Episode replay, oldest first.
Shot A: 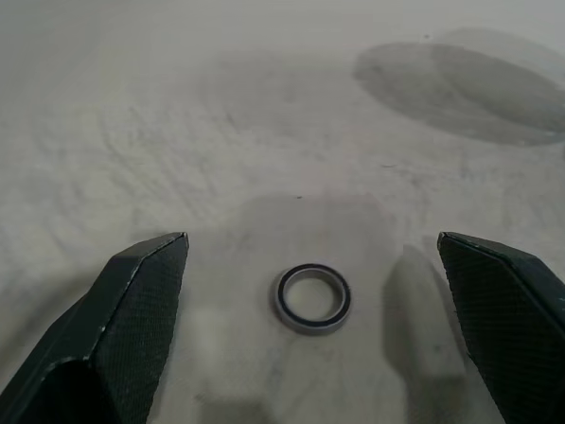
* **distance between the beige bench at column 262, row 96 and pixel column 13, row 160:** 99 mm
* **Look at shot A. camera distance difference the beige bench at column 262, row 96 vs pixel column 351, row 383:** 75 mm
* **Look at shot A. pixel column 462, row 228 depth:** 118 mm
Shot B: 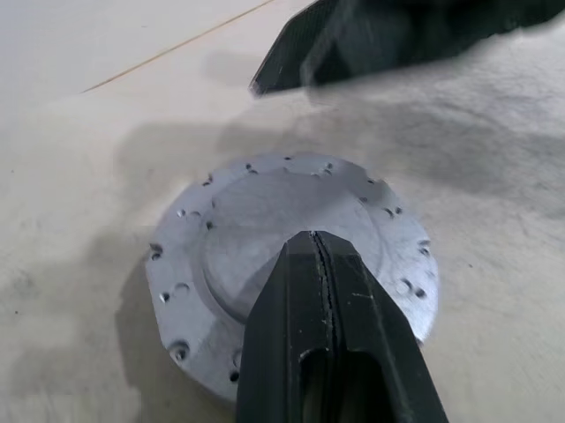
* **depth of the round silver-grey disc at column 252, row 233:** 110 mm
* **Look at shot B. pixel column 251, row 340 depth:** 62 mm
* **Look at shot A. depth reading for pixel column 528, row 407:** 66 mm
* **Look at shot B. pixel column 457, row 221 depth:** 149 mm
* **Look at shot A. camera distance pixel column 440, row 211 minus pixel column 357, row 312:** 22 mm
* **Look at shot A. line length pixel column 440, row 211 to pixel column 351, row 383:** 64 mm
